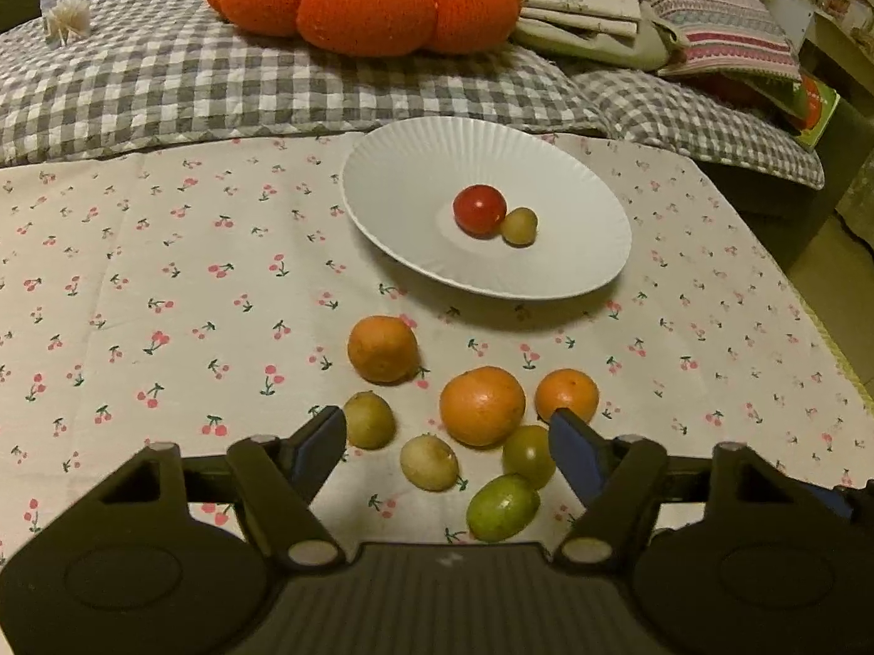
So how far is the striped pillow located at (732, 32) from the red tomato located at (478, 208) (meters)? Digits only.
0.620
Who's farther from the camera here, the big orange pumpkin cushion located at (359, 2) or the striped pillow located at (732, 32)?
striped pillow
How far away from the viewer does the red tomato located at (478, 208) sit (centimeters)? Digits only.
32.4
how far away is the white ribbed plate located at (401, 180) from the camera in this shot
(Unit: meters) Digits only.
0.340
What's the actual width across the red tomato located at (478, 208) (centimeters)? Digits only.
3.7
